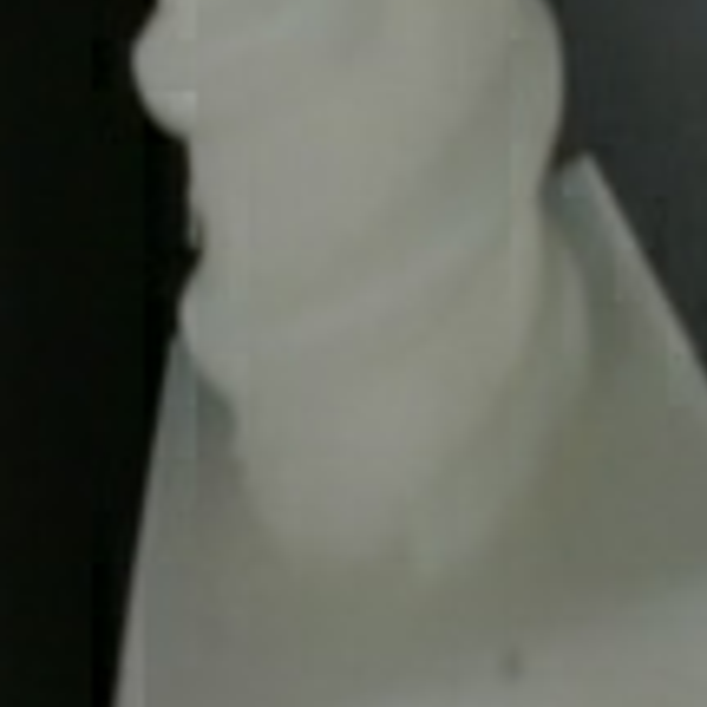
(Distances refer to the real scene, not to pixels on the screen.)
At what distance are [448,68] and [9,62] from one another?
3.6 cm

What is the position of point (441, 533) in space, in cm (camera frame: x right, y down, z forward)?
(0.6, 0.7, 6.7)

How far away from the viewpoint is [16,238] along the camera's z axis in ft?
0.27

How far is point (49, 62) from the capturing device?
81mm

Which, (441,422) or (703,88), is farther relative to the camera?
(703,88)

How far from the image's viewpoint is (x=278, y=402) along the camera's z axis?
70mm

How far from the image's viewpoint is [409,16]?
0.07m

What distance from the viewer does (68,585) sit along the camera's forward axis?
8.9cm

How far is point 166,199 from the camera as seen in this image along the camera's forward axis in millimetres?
85

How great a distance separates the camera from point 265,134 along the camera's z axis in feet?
0.22

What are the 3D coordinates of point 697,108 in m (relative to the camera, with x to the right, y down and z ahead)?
(0.032, -0.013, 0.097)

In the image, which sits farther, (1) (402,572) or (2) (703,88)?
(2) (703,88)

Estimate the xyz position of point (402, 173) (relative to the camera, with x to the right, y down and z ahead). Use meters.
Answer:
(0.003, -0.007, 0.068)

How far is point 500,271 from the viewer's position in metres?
0.07

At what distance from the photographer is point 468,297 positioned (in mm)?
69

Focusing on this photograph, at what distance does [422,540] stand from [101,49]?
0.115 ft
